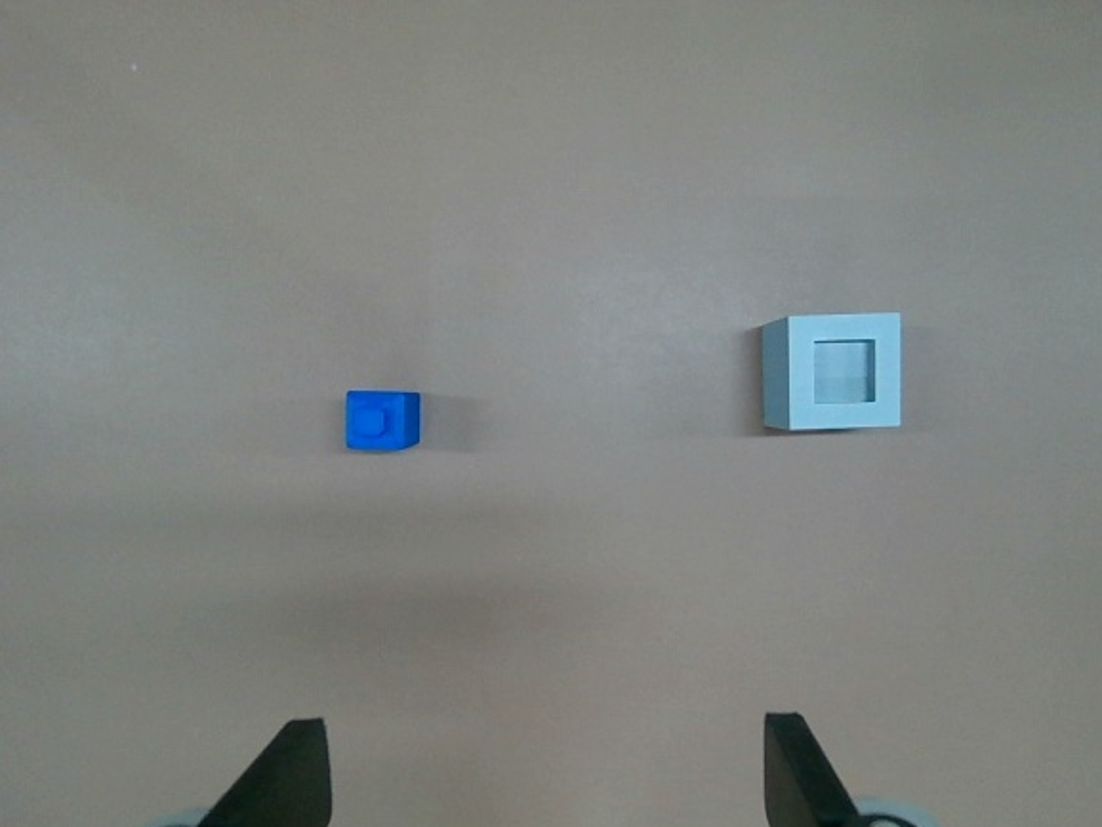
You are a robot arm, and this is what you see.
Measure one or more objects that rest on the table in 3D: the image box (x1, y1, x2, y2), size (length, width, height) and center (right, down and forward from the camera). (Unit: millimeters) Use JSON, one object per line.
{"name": "small blue block", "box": [345, 391, 421, 452], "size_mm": [51, 46, 70], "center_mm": [-136, 6, 623]}
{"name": "light blue square block", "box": [763, 313, 902, 431], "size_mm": [96, 88, 85], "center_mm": [228, -34, 607]}

